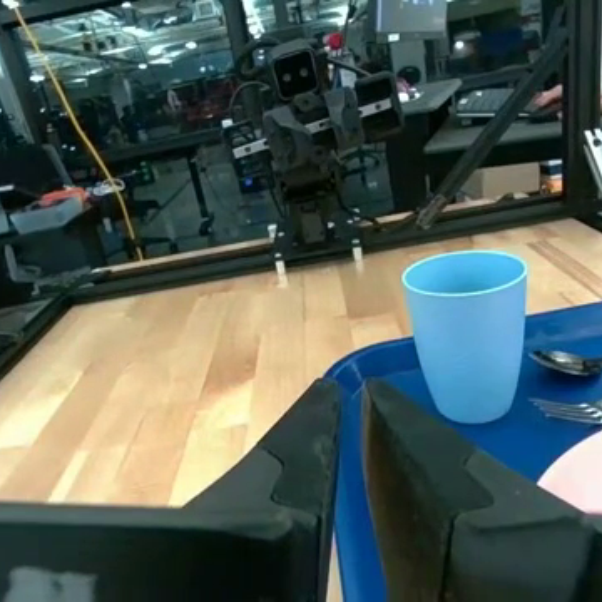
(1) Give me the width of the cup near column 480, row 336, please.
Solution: 6.7 cm
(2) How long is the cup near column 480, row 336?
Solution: 11.6 cm
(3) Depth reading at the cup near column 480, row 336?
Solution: 33.1 cm
